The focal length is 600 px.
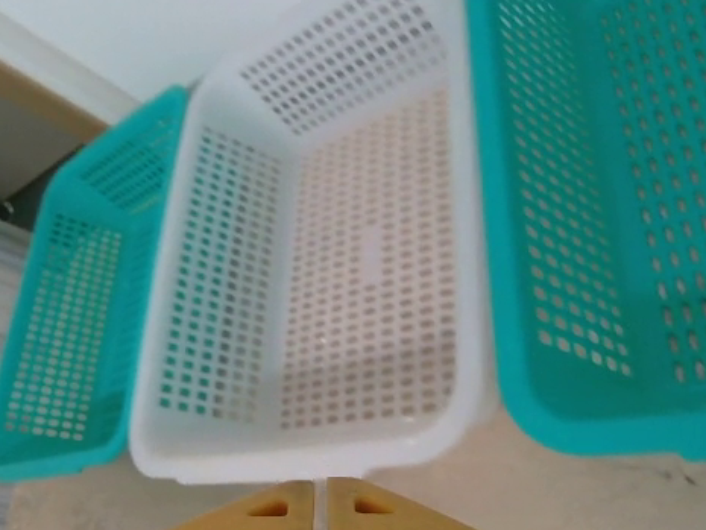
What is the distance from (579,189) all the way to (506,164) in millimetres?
72

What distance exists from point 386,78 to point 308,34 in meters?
0.07

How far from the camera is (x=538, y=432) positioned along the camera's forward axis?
0.23 m

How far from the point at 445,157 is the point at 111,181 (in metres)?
0.42

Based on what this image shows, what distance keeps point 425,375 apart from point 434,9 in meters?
0.26

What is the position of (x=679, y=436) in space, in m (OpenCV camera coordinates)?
(0.110, 0.058, 0.204)

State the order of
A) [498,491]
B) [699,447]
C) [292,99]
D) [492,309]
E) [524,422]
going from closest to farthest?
[699,447] → [524,422] → [492,309] → [498,491] → [292,99]

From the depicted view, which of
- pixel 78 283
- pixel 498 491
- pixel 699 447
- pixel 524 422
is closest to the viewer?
pixel 699 447

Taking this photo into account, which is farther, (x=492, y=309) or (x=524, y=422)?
(x=492, y=309)

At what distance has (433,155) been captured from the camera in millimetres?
460

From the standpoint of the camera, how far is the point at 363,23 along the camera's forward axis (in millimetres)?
463

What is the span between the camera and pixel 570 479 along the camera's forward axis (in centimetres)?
31.9

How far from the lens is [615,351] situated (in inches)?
11.86

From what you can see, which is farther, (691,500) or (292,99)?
(292,99)

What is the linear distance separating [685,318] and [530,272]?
0.10 meters

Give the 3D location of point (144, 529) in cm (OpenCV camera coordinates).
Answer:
(-18.8, 23.9, 52.1)

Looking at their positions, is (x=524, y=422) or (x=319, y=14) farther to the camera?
(x=319, y=14)

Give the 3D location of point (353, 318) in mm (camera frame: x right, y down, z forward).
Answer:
(0, 40, 449)

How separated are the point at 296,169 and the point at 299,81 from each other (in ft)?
0.27

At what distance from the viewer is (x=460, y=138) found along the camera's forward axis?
0.32 m

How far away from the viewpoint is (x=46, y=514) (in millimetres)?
631

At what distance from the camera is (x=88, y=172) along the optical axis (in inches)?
26.49

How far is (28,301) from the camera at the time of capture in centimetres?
62.3
